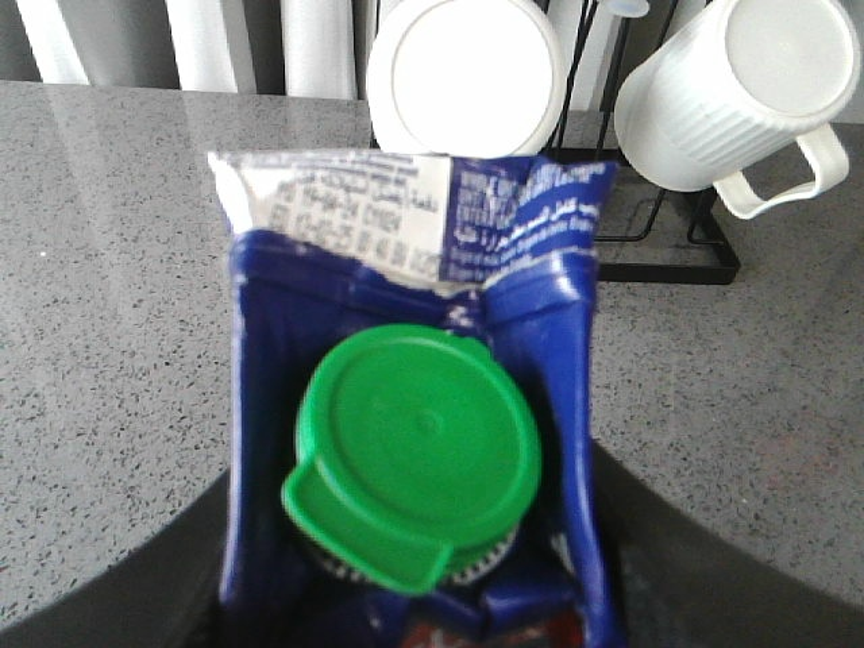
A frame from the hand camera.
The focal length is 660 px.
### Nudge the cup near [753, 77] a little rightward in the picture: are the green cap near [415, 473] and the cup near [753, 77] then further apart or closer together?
Further apart.

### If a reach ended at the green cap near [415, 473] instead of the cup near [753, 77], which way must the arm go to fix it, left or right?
Right.

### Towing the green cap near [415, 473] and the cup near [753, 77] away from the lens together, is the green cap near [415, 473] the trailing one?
Yes.

